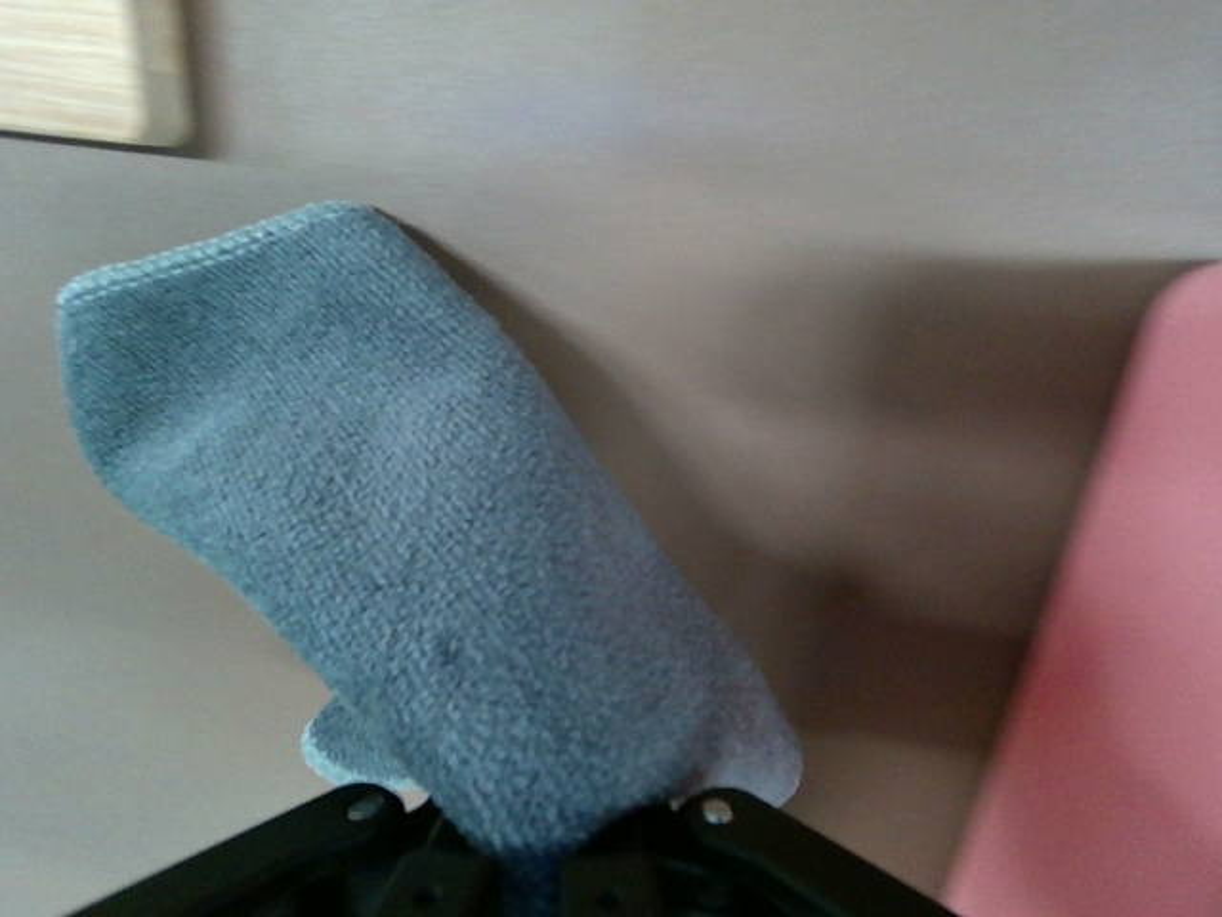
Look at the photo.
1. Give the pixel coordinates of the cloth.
<411, 574>
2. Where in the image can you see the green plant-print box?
Not in the image
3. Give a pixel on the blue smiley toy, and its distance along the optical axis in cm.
No blue smiley toy in view
